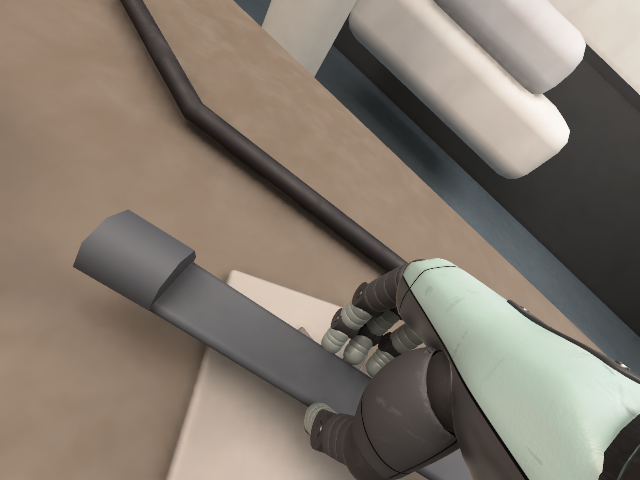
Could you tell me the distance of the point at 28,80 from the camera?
250mm

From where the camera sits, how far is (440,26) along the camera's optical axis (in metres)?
1.75

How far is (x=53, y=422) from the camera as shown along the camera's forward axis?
0.15 m

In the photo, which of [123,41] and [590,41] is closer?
[123,41]

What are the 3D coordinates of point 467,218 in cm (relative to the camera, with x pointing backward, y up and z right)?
(-255.3, 18.2, 124.8)

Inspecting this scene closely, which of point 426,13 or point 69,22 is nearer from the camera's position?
point 69,22

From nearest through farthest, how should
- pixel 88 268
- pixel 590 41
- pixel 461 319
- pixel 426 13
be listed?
pixel 461 319 < pixel 88 268 < pixel 426 13 < pixel 590 41

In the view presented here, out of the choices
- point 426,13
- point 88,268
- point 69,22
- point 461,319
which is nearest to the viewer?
point 461,319

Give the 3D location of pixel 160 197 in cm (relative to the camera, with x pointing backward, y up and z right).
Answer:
(-25.5, 3.6, -13.5)

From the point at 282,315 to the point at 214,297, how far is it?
0.271 ft

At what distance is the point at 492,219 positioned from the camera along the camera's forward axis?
284.6 centimetres

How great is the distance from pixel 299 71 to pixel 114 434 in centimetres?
55.1

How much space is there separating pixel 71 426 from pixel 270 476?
11.1cm

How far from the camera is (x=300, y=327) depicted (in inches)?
9.51

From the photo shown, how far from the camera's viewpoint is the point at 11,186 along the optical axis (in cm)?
20.1

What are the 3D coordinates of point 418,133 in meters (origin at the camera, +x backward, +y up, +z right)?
(-3.074, 1.085, 1.003)

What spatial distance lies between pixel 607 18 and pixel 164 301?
3.46 m

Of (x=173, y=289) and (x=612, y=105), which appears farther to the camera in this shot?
(x=612, y=105)

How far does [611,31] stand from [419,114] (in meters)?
1.46

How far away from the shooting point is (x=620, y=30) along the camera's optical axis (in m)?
2.23

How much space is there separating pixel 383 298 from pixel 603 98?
342.2cm

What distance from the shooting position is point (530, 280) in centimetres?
253.6

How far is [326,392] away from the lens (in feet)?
0.57
